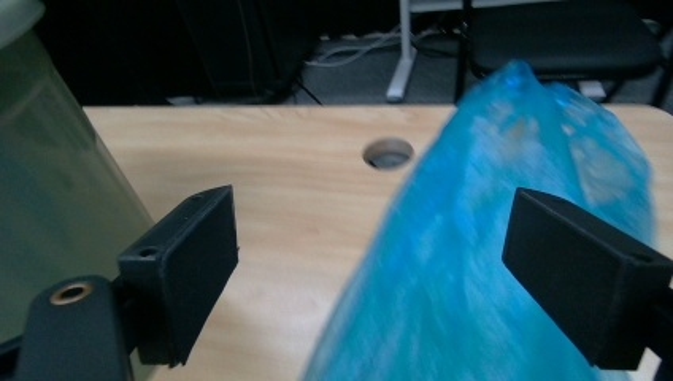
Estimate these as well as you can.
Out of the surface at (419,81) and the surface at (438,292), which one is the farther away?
As for the surface at (419,81) and the surface at (438,292), the farther away is the surface at (419,81).
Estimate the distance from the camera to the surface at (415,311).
From where the picture was taken, the surface at (415,311) is about 8.2 in away.
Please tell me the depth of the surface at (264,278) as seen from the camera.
The estimated depth of the surface at (264,278) from the camera is 10.3 in.
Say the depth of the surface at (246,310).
The scene depth at the surface at (246,310) is 9.6 in.
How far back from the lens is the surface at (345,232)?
The estimated depth of the surface at (345,232) from the camera is 11.0 in.
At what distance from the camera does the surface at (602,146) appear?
Along the camera's viewing axis, the surface at (602,146) is 10.9 in out.
